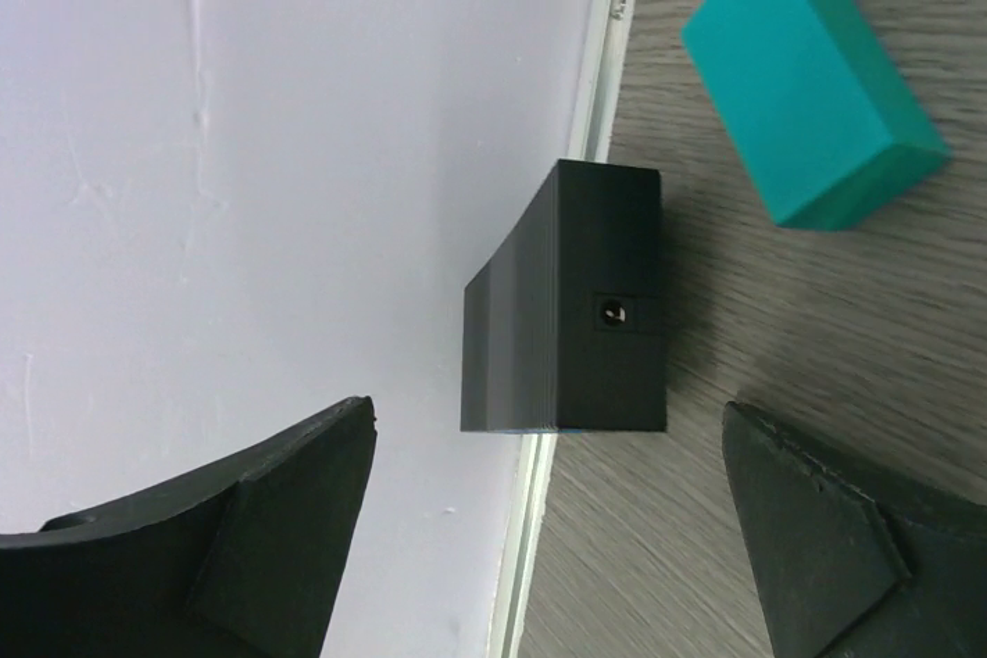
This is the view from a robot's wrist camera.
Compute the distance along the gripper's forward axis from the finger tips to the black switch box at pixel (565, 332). 9 mm
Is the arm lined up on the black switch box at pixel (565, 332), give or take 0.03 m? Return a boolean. True
